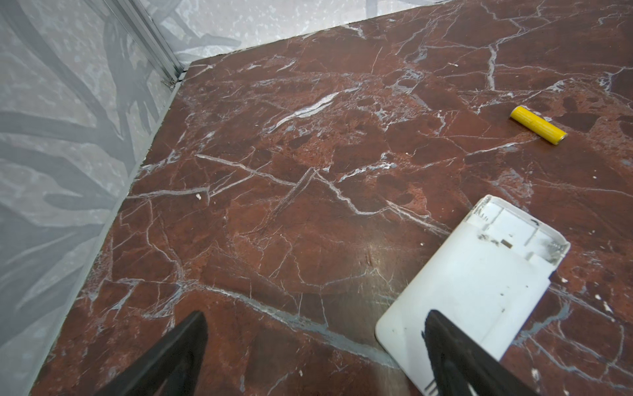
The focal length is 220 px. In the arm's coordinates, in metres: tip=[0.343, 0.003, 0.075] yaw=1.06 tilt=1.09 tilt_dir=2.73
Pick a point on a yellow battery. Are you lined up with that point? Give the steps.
Yellow battery: pixel (552, 134)
Spot straight below the gripper: (332, 340)
Gap right in the picture ≈ 0.194 m
Gap up in the picture ≈ 0.133 m
Picture right, in the arm's axes = (cos(yaw), sin(yaw)) = (cos(1.06), sin(1.06)) = (0.489, 0.872)
Picture up, in the arm's axes = (-sin(yaw), cos(yaw)) = (-0.872, 0.489)
Move = gap right × picture right + gap up × picture up = 0.194 × (0.489, 0.872) + 0.133 × (-0.872, 0.489) = (-0.021, 0.234) m
Target = tip + move = (0.343, 0.003) + (-0.021, 0.234) = (0.322, 0.237) m
Length of the move = √((-0.021)² + 0.234²) = 0.235 m
Lined up (within 0.02 m)? 0.235 ≥ 0.02, so no
